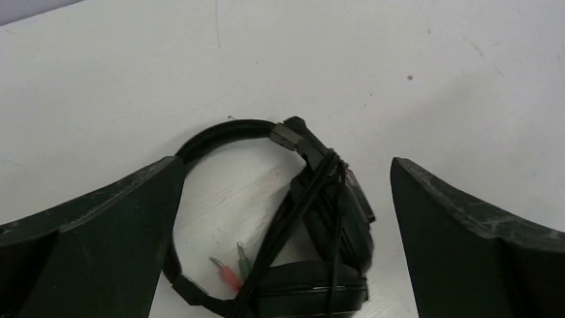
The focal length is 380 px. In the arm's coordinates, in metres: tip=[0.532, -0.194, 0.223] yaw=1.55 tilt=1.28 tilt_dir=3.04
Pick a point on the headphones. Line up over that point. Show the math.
Headphones: at (300, 298)
Where the gripper would land: (234, 226)
Offset right in the picture ≈ 0.043 m
Offset up in the picture ≈ -0.055 m
Picture right, in the arm's axes = (cos(yaw), sin(yaw)) = (cos(1.55), sin(1.55)) = (0.021, 1.000)
Picture up, in the arm's axes = (-sin(yaw), cos(yaw)) = (-1.000, 0.021)
Move = offset right × picture right + offset up × picture up = 0.043 × (0.021, 1.000) + (-0.055) × (-1.000, 0.021) = (0.056, 0.042) m
Goal = tip + move = (0.532, -0.194) + (0.056, 0.042) = (0.588, -0.152) m
Distance to move = √(0.056² + 0.042²) = 0.070 m
Lined up before the move (within 0.02 m)? 0.070 ≥ 0.02, so no
